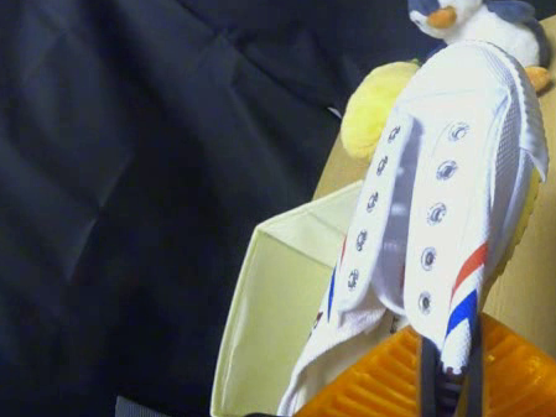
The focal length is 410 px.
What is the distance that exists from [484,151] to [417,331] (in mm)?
74

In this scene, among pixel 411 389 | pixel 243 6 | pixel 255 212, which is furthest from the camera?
pixel 255 212

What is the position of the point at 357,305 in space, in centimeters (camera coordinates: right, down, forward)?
(2.9, 4.4, 15.5)

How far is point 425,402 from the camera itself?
0.091m

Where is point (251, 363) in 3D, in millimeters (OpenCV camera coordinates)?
(-45, 195, 431)

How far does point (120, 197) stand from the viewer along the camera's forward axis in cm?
109.7

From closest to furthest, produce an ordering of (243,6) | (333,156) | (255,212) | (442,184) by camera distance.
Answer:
(442,184), (333,156), (243,6), (255,212)

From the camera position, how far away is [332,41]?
103.5cm

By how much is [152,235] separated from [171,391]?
1.649 feet

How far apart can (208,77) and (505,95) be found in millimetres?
1186

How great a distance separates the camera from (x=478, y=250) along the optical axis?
0.113 meters

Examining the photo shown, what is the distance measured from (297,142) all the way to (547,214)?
3.284 feet

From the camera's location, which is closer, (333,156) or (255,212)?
(333,156)

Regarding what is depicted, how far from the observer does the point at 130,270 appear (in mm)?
1080

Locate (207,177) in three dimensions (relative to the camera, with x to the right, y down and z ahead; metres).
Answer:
(-0.222, -0.100, 1.250)

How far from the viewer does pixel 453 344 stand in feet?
0.356

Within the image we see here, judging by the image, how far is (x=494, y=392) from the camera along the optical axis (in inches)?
3.37

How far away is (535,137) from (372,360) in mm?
103

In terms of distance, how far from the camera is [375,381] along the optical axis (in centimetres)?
10.5

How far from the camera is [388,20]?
853 millimetres

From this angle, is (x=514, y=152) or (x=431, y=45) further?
(x=431, y=45)

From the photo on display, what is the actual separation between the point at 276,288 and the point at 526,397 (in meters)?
0.437

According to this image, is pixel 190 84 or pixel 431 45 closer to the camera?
pixel 431 45
